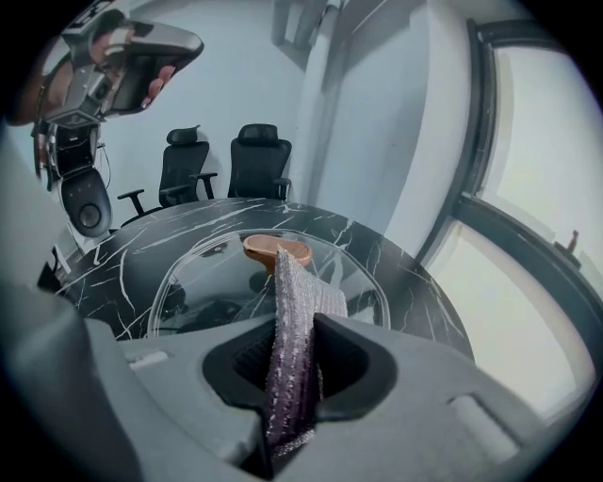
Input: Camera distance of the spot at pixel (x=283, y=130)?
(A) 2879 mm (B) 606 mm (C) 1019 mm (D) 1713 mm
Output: (C)
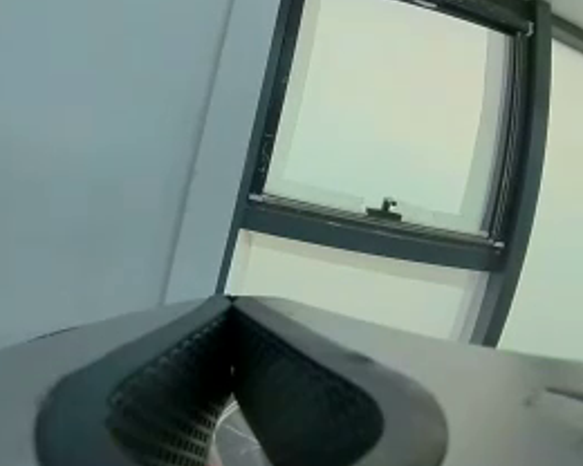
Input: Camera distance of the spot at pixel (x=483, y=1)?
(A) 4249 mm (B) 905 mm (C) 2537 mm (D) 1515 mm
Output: (B)
